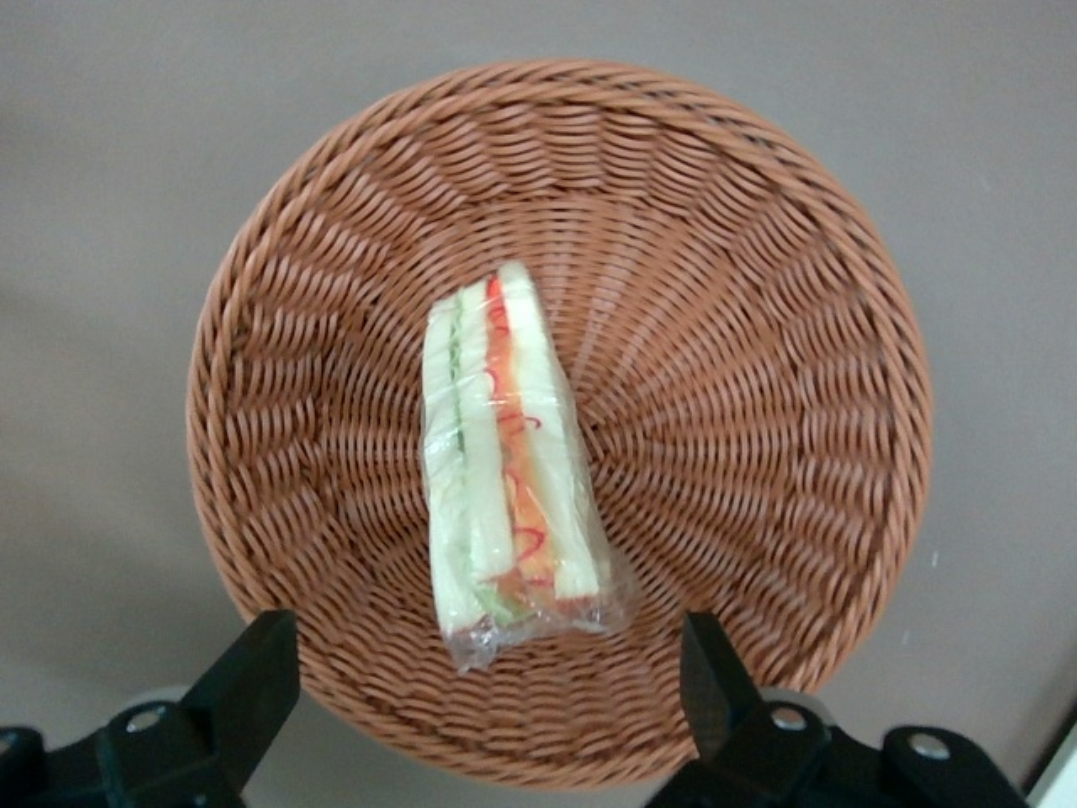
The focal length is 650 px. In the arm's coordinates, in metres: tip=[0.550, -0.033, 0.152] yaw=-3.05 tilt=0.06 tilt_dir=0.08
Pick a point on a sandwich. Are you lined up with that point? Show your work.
Sandwich: pixel (507, 473)
Where the gripper would land: (505, 582)
Gap right in the picture: about -0.002 m
Gap up in the picture: about 0.025 m
Picture right, in the arm's axes = (cos(yaw), sin(yaw)) = (cos(-3.05), sin(-3.05)) = (-0.996, -0.091)
Picture up, in the arm's axes = (-sin(yaw), cos(yaw)) = (0.091, -0.996)
Move = gap right * picture right + gap up * picture up = -0.002 * (-0.996, -0.091) + 0.025 * (0.091, -0.996) = (0.004, -0.025) m
New position = tip + move = (0.550, -0.033) + (0.004, -0.025) = (0.554, -0.058) m
Distance to move = sqrt(0.004^2 + (-0.025)^2) = 0.025 m
Lined up (within 0.02 m)? 0.025 >= 0.02, so no
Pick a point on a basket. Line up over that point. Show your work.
Basket: pixel (337, 253)
Where the gripper would land: (505, 582)
Gap right in the picture: about -0.080 m
Gap up in the picture: about 0.100 m
Picture right, in the arm's axes = (cos(yaw), sin(yaw)) = (cos(-3.05), sin(-3.05)) = (-0.996, -0.091)
Picture up, in the arm's axes = (-sin(yaw), cos(yaw)) = (0.091, -0.996)
Move = gap right * picture right + gap up * picture up = -0.080 * (-0.996, -0.091) + 0.100 * (0.091, -0.996) = (0.089, -0.092) m
New position = tip + move = (0.550, -0.033) + (0.089, -0.092) = (0.639, -0.125) m
Distance to move = sqrt(0.089^2 + (-0.092)^2) = 0.128 m
Lined up already (within 0.02 m)? 0.128 >= 0.02, so no
